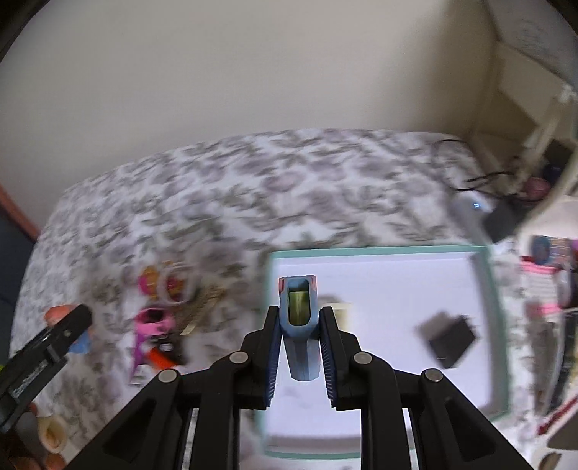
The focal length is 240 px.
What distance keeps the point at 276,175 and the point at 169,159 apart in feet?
0.931

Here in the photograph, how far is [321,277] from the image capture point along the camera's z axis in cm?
28.0

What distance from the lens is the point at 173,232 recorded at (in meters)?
0.353

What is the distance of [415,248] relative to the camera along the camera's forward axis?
258 millimetres

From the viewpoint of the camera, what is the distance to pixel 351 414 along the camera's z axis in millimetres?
188

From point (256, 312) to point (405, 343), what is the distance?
0.179 m

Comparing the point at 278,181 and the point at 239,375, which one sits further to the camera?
the point at 278,181

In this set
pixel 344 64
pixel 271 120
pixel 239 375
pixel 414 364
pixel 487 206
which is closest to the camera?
pixel 239 375

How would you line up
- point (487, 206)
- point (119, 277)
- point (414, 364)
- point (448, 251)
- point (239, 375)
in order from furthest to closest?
point (119, 277), point (487, 206), point (448, 251), point (414, 364), point (239, 375)

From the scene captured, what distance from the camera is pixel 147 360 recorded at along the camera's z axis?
242 mm

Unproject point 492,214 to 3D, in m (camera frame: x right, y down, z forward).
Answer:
(0.274, -0.034, 0.231)

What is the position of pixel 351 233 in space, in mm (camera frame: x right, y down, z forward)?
(85, -3, 311)

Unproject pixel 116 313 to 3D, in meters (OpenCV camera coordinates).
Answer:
(-0.276, 0.118, 0.285)

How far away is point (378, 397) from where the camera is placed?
52 mm

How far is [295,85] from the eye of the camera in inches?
16.34

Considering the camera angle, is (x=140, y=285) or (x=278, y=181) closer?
(x=140, y=285)

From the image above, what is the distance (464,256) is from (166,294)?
406 millimetres

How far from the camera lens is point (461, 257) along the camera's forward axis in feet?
0.862

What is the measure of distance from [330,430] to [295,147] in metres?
0.445

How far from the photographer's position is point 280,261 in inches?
11.32

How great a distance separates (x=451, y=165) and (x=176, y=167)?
565 millimetres

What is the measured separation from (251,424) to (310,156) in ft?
1.362

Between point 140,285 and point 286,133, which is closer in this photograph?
point 140,285
